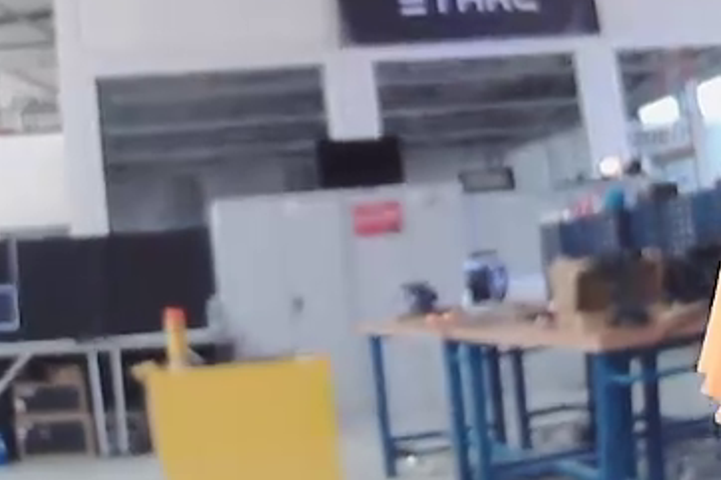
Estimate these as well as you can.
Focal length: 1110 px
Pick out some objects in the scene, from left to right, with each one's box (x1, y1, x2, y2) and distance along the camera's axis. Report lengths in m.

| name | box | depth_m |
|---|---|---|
| cardboard box | [12, 364, 88, 414] | 5.903 |
| cardboard box | [14, 414, 98, 458] | 5.817 |
| black partition panel | [18, 237, 110, 341] | 6.187 |
| black partition panel | [106, 227, 215, 335] | 6.307 |
| white cabinet | [211, 185, 474, 428] | 6.548 |
| red sign | [353, 201, 402, 237] | 6.675 |
| cardboard box | [548, 251, 663, 331] | 2.901 |

